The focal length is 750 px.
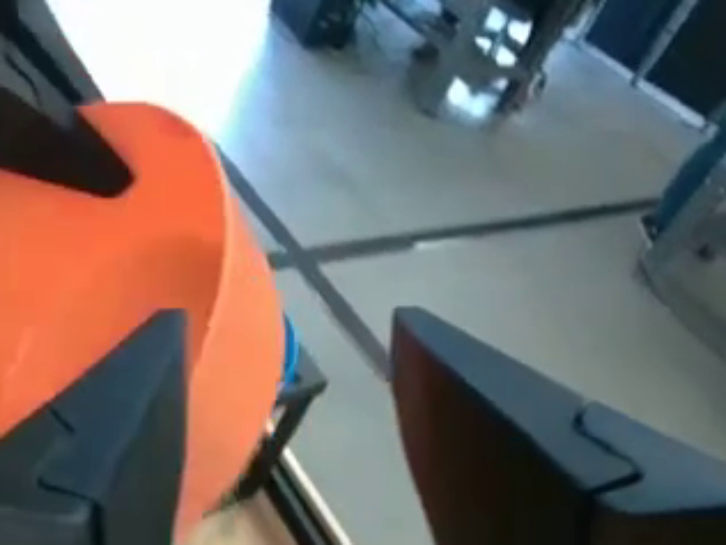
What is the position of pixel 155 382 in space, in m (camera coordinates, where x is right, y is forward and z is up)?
(-0.022, 0.079, -0.012)

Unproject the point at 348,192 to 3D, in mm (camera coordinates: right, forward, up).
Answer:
(-61, 2713, 292)

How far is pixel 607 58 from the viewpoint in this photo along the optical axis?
5.139m

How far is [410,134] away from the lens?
10.899 ft

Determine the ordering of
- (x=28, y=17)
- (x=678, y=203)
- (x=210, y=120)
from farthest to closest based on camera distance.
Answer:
1. (x=678, y=203)
2. (x=210, y=120)
3. (x=28, y=17)

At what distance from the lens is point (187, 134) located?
178mm

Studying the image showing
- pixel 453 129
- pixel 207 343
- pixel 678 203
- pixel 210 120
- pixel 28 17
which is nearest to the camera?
pixel 207 343

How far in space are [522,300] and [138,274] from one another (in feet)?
8.271

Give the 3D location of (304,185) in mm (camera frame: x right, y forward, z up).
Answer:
(-211, 2632, 309)

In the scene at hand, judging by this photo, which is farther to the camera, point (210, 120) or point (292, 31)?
point (292, 31)

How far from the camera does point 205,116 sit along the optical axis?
2.710 metres

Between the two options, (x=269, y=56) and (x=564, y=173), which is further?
(x=564, y=173)

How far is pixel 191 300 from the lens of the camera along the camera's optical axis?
0.202 meters

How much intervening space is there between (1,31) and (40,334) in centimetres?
8.6

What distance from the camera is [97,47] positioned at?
9.189 ft

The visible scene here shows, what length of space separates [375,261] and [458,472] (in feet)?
7.724

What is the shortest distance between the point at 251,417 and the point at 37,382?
8.5cm

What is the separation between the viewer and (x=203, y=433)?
0.138m

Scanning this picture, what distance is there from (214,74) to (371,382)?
1.630 metres

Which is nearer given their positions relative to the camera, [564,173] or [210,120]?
[210,120]

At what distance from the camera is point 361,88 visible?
3508mm

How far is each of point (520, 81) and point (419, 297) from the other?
1.844 metres

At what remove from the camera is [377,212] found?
268.3cm
